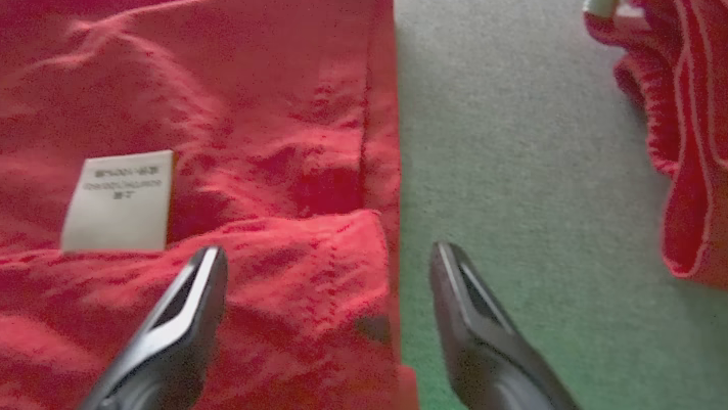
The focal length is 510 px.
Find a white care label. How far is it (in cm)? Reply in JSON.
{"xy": [116, 219], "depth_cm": 14.0}
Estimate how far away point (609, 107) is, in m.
0.19
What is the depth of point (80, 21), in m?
0.18
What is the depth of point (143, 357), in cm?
7.6
